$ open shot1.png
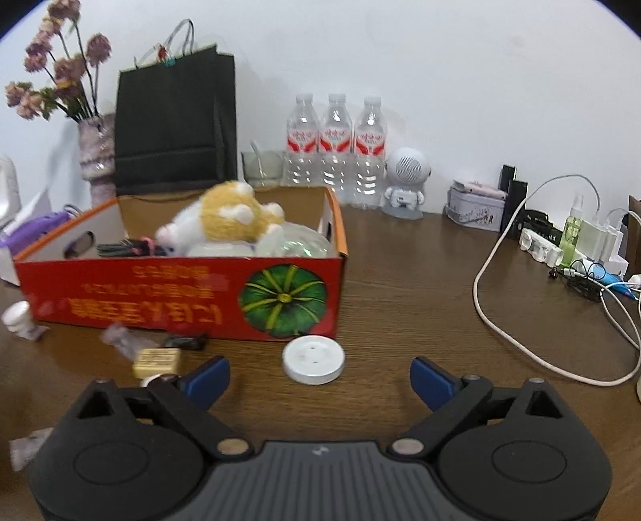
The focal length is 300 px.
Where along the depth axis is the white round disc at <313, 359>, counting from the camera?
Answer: About 19.2 centimeters.
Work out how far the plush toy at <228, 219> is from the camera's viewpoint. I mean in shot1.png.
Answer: About 25.5 centimeters.
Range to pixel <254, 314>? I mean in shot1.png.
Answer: About 20.3 centimeters.
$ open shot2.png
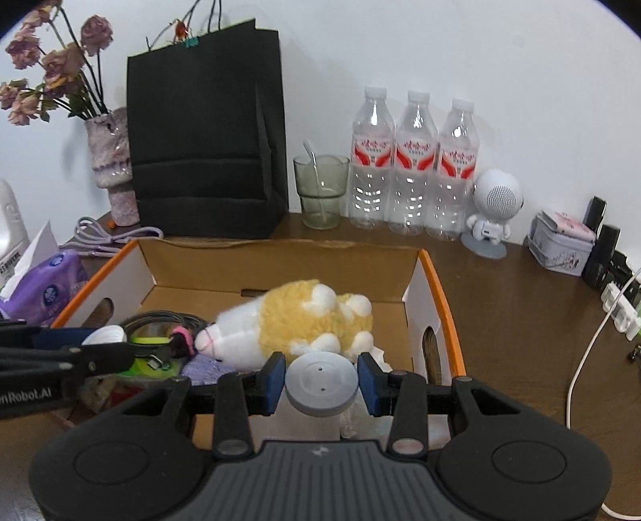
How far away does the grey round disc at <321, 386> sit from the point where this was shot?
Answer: About 12.3 centimeters.
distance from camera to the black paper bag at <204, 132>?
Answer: About 36.2 centimeters.
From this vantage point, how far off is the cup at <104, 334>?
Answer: About 16.0 centimeters.
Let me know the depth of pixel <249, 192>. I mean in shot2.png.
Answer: About 40.5 centimeters.
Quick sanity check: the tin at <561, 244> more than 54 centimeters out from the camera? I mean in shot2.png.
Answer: No.
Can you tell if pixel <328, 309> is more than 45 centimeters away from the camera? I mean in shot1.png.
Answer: No.
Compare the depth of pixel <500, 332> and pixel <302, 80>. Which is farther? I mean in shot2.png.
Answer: Pixel <302, 80>.
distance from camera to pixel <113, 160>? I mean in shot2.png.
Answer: About 41.1 centimeters.
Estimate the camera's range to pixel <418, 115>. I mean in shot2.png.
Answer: About 35.9 centimeters.
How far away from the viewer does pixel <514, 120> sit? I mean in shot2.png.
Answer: About 34.1 centimeters.
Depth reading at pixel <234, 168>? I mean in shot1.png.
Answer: About 55.8 centimeters.
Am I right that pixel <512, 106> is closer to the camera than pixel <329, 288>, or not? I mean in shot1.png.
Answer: No.
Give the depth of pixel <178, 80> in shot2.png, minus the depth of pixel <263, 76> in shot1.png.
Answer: -16.6 centimeters.
